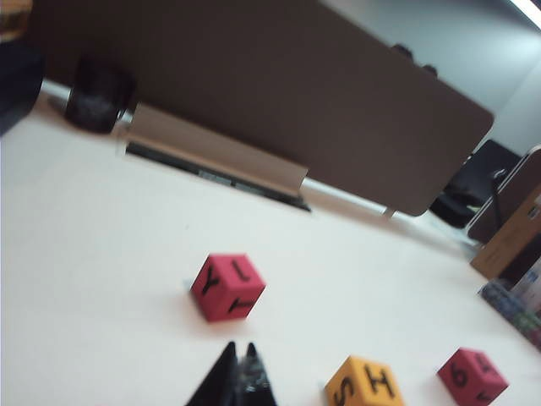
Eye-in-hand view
Operator: depth from camera for pixel column 226, row 147
Options: 120.5 centimeters | 49.1 centimeters | 76.9 centimeters
Robot: 76.9 centimeters
Operator: depth from camera for pixel column 297, row 200
Options: 82.7 centimeters | 130.6 centimeters
Robot: 82.7 centimeters
Operator: depth from camera for pixel column 341, row 128
Options: 41.8 centimeters | 85.4 centimeters | 10.0 centimeters | 20.5 centimeters
Robot: 85.4 centimeters
Operator: depth from camera for pixel column 122, row 241
Options: 44.6 centimeters | 78.7 centimeters
Robot: 44.6 centimeters
Operator: depth from camera for pixel column 127, row 307
Options: 37.0 centimeters | 68.5 centimeters
Robot: 37.0 centimeters
Operator: depth from camera for pixel column 348, row 31
Options: 73.3 centimeters | 51.7 centimeters
Robot: 73.3 centimeters
Operator: Tell me the distance from the camera to pixel column 67, row 279.
Options: 36.3 centimeters | 55.9 centimeters
Robot: 36.3 centimeters
